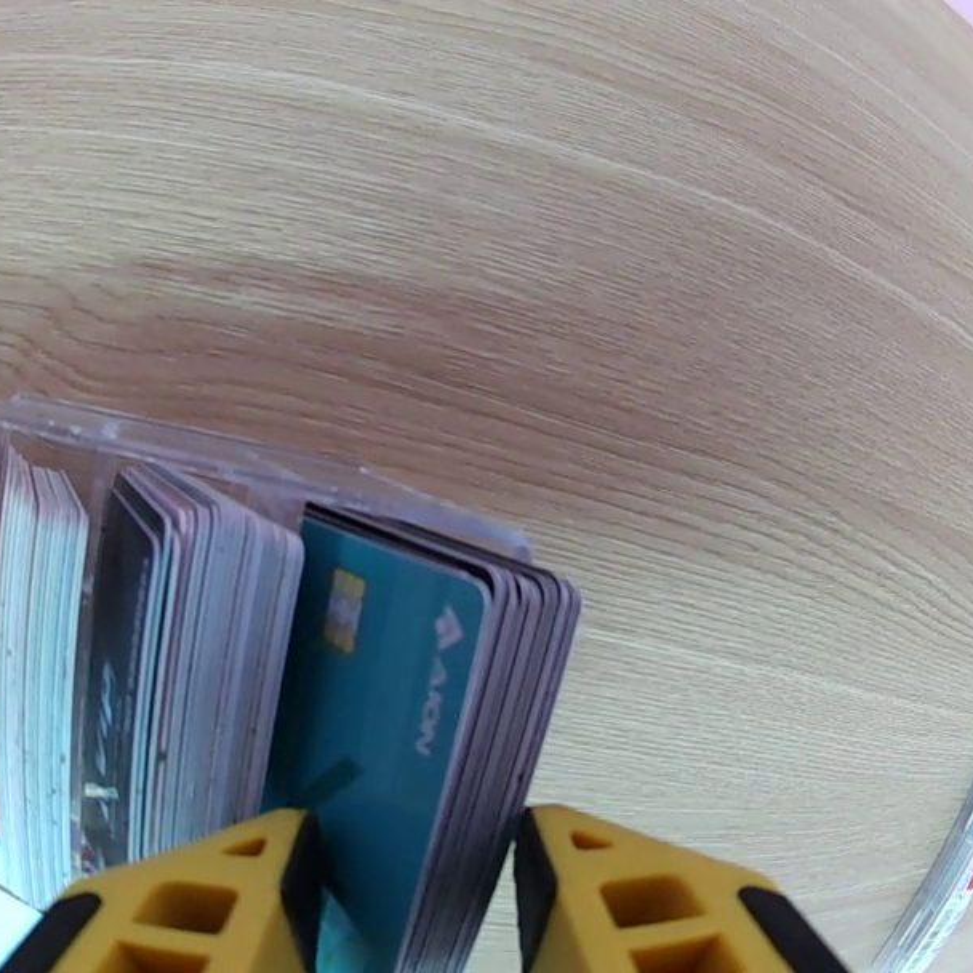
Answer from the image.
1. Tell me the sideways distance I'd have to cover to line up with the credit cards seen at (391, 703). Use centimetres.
left 0.5 cm
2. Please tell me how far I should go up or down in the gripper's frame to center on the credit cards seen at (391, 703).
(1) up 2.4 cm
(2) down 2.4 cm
(1)
